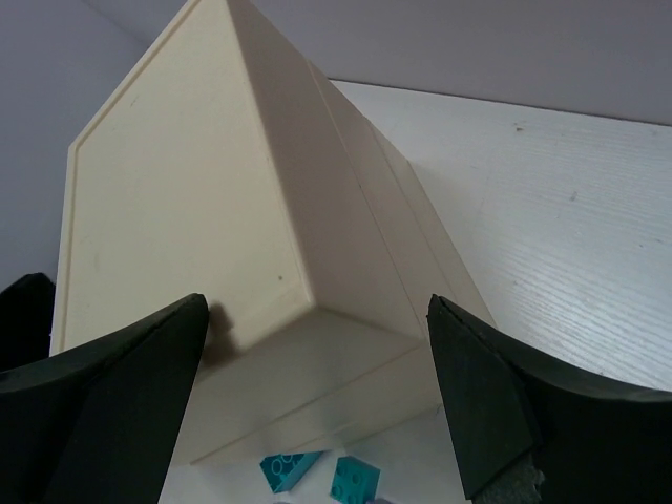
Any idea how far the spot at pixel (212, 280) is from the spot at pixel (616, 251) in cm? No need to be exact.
28
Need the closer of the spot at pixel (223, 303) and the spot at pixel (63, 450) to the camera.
spot at pixel (63, 450)
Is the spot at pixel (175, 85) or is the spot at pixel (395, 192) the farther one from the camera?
spot at pixel (395, 192)
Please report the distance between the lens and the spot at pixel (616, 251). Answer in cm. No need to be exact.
28
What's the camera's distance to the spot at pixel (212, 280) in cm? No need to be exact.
15
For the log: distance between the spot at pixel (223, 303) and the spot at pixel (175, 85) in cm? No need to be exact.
14
